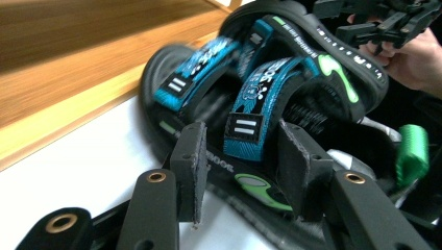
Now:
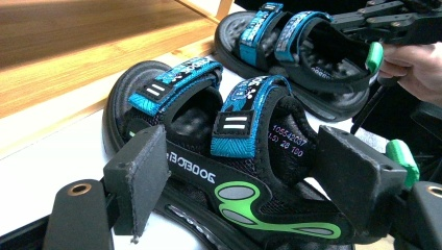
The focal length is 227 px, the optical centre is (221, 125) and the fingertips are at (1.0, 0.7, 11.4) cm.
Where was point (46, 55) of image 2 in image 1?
[82, 47]
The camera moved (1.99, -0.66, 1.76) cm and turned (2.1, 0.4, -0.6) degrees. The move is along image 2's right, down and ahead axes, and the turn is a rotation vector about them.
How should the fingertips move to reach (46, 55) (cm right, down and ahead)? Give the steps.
In image 1: (82, 47)
Lens distortion: small
Without the rotation = (82, 47) rotated by (-2.1, -0.4, 0.6) degrees = (82, 54)
Disparity in x = 82 - 46 = 36 px
Pixels from centre = 82 - 221 = -139 px
Depth = (focal length · move right - pixels from centre · move ahead) / disparity = (227 · 1.99 - (-139) · 1.76) / 36 = (451.73 - (-244.64)) / 36 = 696.37 / 36 = 19.3 cm
Right of the camera = (x - centre x) · depth / focal length = (46 - 221) · 19.3 / 227 = -14.9 cm
Down from the camera = (y - centre y) · depth / focal length = (55 - 125) · 19.3 / 227 = -6.0 cm
From the fingertips = (right, down, depth) - fingertips = (-14.9, -6.0, 19.3) - (1.0, 0.7, 11.4) = (-15.9, -6.7, 7.9) cm
Between the fingers? no
